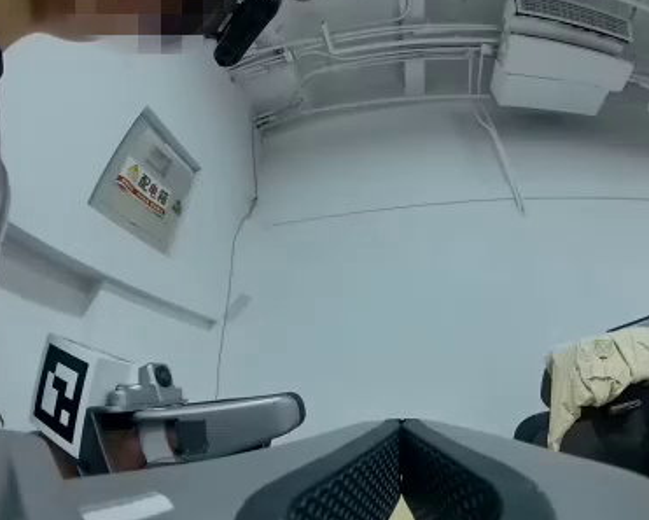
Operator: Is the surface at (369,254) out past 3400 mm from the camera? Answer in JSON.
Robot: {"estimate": false}
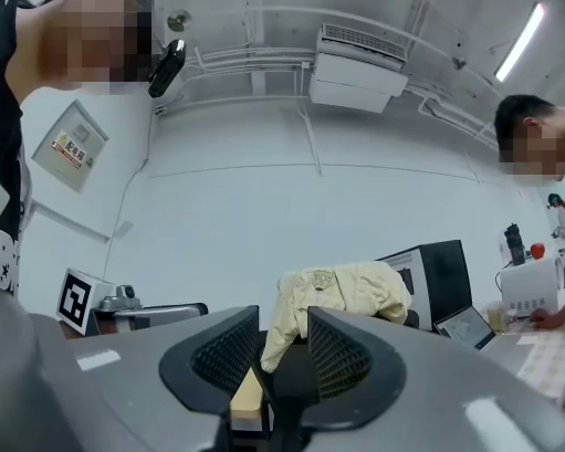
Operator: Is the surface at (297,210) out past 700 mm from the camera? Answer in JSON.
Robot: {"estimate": true}
